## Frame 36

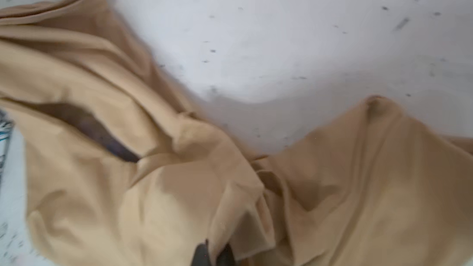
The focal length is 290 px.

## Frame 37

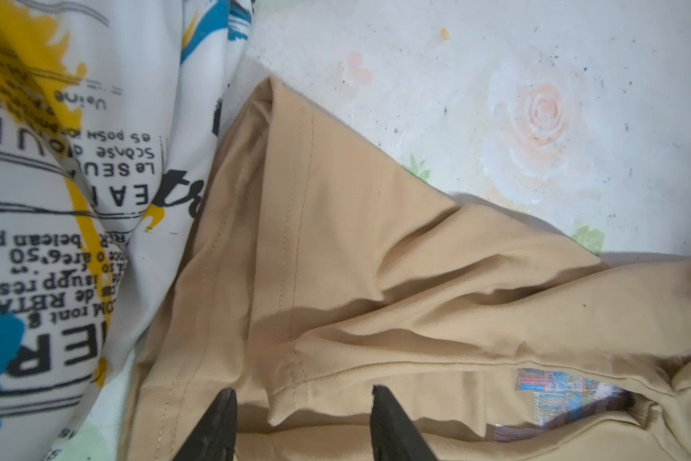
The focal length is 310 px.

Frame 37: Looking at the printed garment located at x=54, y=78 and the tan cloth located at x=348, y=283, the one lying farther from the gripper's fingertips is the printed garment.
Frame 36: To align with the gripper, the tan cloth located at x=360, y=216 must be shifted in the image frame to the left.
